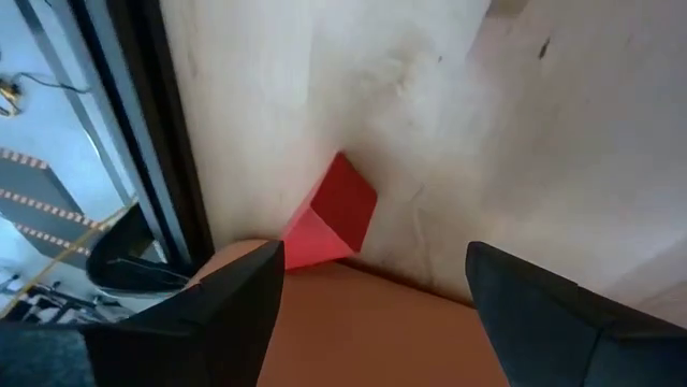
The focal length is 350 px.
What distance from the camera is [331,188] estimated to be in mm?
122

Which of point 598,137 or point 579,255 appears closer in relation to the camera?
point 598,137

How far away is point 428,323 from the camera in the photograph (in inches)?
6.13

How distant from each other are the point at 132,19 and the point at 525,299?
13.5cm

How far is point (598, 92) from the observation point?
89 mm

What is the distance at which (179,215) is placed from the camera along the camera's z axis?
0.170m

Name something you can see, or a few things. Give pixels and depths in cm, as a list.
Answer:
- red block (330, 215): 11.8 cm

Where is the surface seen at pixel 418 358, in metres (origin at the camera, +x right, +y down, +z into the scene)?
(0.029, 0.066, 0.142)

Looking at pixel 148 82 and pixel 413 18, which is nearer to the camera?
pixel 413 18

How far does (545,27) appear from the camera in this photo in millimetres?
82

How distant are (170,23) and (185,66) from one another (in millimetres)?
15

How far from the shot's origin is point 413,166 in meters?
0.123

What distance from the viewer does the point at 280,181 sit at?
0.493ft

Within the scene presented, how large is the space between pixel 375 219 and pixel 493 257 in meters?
0.065

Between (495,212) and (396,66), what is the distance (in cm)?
6.5

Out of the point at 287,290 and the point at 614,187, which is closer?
the point at 614,187

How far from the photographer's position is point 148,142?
0.440 feet

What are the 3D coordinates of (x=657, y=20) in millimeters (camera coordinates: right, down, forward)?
(68, -38, 75)
